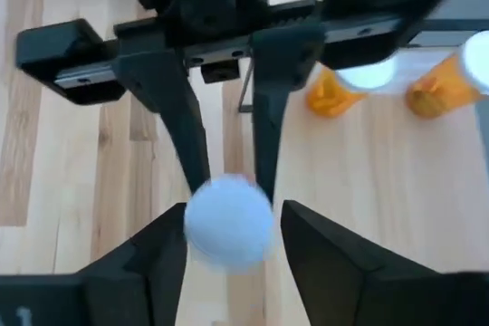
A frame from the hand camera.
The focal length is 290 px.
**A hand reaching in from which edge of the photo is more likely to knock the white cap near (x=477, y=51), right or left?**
right

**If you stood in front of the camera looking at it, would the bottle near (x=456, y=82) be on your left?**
yes

